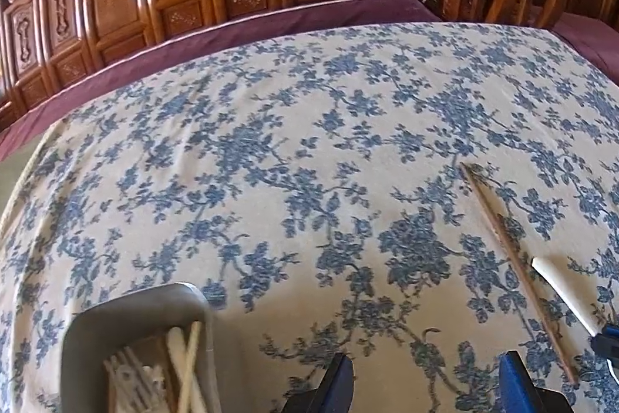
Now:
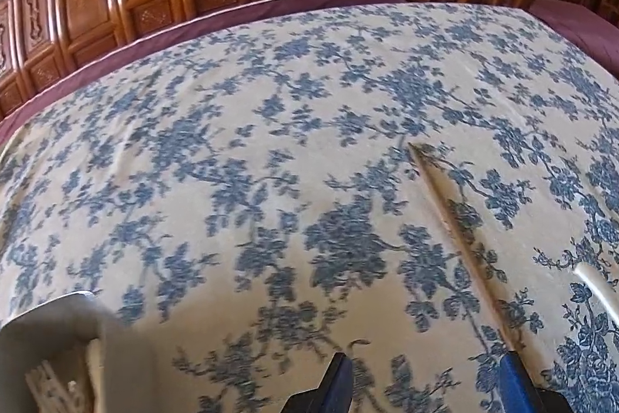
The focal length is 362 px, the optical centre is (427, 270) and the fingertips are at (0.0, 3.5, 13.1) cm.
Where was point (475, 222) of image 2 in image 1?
[520, 233]
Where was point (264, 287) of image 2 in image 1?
[346, 283]
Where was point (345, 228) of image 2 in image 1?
[413, 235]
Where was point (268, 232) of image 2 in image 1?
[344, 236]
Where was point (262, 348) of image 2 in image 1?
[348, 335]
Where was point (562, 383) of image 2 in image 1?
[590, 367]
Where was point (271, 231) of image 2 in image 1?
[347, 235]
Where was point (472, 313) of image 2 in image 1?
[520, 308]
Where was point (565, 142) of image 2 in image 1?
[591, 164]
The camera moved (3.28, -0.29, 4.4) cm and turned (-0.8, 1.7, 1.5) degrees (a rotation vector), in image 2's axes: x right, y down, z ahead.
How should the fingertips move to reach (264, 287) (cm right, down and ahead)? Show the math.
Same point in image 1: (346, 283)
Lens distortion: too large to triangulate
Depth by eye: about 19.5 cm
Right of the camera: about -9.5 cm
Down from the camera: about 1.0 cm
From the fingertips = (right, down, depth) - fingertips = (-9.5, 1.0, 19.5) - (0.0, 3.5, 13.1) = (-9.5, -2.5, 6.4) cm
Would the fingertips close on that exact spot? no
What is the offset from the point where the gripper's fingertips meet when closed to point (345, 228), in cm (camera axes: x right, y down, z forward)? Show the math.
Same point in image 1: (413, 235)
Lens distortion: small
With the camera's turn undone = (413, 235) rotated by (0.8, -1.7, -1.5) degrees = (401, 230)
Shift in x = 401 - 345 = 56 px
Pixels from centre = 401 - 427 = -26 px
Depth = (focal length * move right - pixels from centre * move ahead) / shift = (362 * 3.28 - (-26) * 4.4) / 56 = (1187.36 - (-114.4)) / 56 = 1301.76 / 56 = 23.2 cm
Right of the camera = (x - centre x) * depth / focal length = (345 - 427) * 23.2 / 362 = -5.3 cm
Down from the camera = (y - centre y) * depth / focal length = (228 - 270) * 23.2 / 362 = -2.7 cm
From the fingertips = (right, down, depth) - fingertips = (-5.3, -2.7, 23.2) - (0.0, 3.5, 13.1) = (-5.3, -6.2, 10.1) cm
Would the fingertips close on that exact spot? no
